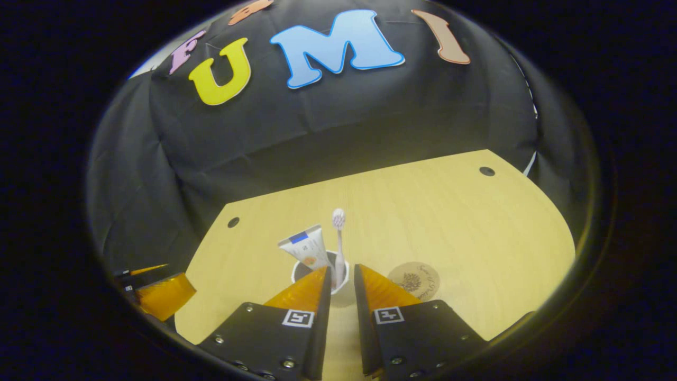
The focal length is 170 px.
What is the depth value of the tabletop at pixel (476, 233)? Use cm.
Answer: 25.4
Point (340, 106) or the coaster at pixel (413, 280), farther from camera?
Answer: point (340, 106)
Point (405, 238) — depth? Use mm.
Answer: 320
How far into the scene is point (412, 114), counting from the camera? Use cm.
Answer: 42.0
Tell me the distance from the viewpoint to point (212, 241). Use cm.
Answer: 55.4
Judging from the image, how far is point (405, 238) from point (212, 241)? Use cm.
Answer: 66.7
